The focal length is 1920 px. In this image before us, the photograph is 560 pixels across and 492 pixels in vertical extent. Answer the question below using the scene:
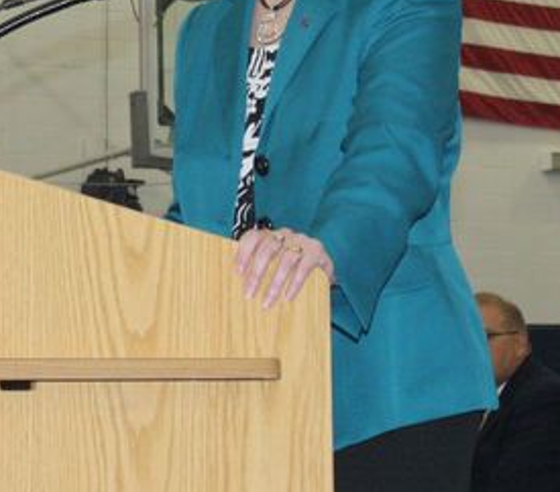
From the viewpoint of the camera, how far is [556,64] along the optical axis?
10.2 meters

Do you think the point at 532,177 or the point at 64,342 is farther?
the point at 532,177

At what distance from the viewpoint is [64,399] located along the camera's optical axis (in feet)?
6.13

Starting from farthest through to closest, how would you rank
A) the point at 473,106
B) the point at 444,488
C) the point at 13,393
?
the point at 473,106 > the point at 444,488 > the point at 13,393

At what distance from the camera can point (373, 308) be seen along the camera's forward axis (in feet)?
6.96

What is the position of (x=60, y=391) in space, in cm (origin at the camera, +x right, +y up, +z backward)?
(-21, -14, -187)

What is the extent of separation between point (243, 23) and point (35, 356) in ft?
2.50

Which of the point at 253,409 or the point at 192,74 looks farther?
the point at 192,74

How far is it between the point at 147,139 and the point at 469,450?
6.23 meters

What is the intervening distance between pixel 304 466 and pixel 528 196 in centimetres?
831

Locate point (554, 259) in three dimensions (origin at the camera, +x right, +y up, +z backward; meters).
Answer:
(1.46, -0.07, -10.21)

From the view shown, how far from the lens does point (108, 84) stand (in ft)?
31.0

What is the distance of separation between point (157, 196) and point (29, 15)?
718cm

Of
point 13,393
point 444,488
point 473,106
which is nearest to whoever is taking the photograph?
point 13,393

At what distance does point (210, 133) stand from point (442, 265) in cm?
37

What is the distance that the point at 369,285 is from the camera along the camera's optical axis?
6.87ft

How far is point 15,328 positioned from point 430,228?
24.5 inches

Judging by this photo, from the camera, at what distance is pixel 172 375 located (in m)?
1.91

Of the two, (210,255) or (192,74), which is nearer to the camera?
(210,255)

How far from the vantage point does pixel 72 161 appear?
9.38 metres

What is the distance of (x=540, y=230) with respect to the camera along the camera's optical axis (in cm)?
1021

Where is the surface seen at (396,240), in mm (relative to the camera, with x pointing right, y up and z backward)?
(128, 6, -2121)

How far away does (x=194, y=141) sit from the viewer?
2.46 metres
